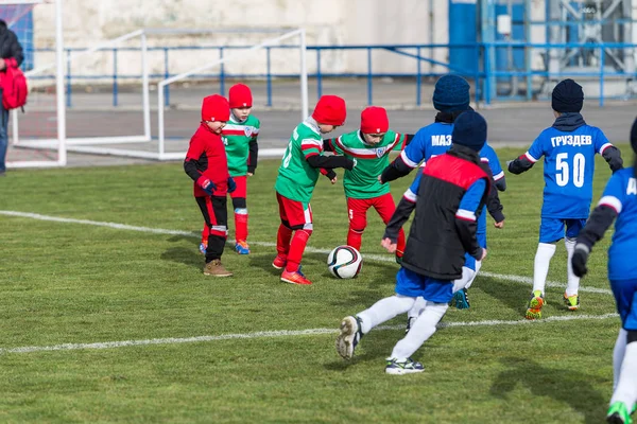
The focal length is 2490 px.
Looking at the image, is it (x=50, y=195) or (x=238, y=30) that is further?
(x=238, y=30)

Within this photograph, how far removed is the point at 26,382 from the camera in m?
12.9

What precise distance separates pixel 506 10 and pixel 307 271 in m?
45.4

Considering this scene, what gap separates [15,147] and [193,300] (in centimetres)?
2498

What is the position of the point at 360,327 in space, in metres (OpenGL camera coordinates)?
(0.22, -0.59, -12.82)

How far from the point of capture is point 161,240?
23359 millimetres

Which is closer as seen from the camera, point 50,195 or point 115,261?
point 115,261

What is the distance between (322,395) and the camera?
1223 centimetres

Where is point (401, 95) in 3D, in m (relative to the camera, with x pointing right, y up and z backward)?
(2.20, 3.07, -65.87)

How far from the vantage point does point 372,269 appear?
65.9 ft

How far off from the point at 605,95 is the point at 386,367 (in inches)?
1898

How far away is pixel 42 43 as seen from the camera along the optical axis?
7800cm

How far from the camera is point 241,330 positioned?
15.4m

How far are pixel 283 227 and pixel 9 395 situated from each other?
303 inches

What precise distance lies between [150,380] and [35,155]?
27.2 metres

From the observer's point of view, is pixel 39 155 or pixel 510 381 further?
pixel 39 155

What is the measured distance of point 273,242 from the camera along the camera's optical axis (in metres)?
23.1

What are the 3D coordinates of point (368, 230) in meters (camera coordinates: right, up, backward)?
(0.49, -0.18, -24.45)

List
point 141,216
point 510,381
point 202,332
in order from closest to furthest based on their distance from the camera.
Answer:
point 510,381 → point 202,332 → point 141,216

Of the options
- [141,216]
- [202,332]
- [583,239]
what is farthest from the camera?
[141,216]

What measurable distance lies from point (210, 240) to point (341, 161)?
1.98m

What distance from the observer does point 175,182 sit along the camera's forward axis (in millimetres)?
32562

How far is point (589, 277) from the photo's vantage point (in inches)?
744
